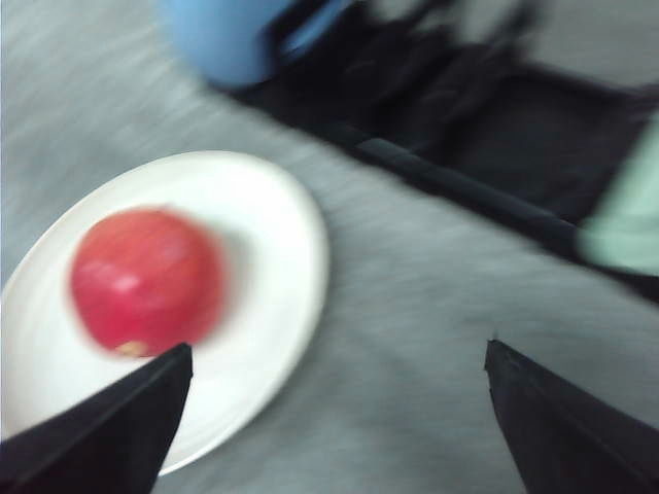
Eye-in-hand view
the point at x=115, y=163 depth (from camera): 36.8 cm.
further back: the point at x=129, y=91 or the point at x=104, y=302: The point at x=129, y=91.
distance from camera to the point at x=331, y=358: 25.0 cm.
the point at x=89, y=318 camera range: 22.7 cm.
